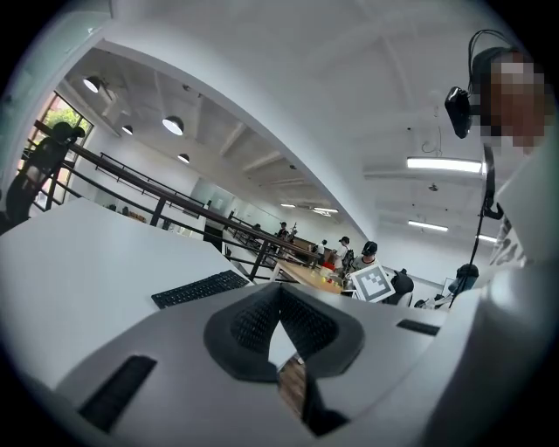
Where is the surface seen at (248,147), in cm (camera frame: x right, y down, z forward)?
(-108.5, -266.4, 439.9)

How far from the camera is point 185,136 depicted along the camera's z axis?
4.45 meters

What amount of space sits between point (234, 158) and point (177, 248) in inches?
231.77

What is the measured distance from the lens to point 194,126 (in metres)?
3.73

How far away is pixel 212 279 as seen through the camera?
49.4cm

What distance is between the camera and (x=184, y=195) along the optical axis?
521.7 cm

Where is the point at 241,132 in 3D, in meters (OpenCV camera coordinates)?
(-1.135, -2.744, 3.559)

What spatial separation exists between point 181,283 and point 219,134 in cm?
527.7

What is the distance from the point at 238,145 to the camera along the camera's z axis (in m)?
4.43

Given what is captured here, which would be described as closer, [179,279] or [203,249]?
[179,279]

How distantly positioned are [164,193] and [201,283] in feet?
3.29

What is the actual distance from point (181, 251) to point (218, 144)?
5.62m

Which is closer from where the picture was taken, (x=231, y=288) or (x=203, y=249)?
(x=231, y=288)

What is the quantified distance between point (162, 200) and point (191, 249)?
0.67 meters

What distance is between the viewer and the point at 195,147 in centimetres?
488.2

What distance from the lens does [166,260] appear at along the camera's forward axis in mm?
461

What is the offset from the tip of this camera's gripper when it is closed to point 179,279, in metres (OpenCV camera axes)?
(-0.374, 0.165, 0.290)

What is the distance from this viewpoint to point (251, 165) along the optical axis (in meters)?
5.46

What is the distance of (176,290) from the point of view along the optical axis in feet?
1.06

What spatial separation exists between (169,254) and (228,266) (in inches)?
13.53

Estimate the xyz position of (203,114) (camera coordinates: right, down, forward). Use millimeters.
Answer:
(-2298, -3291, 3112)

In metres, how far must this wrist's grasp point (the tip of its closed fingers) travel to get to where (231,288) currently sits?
0.49
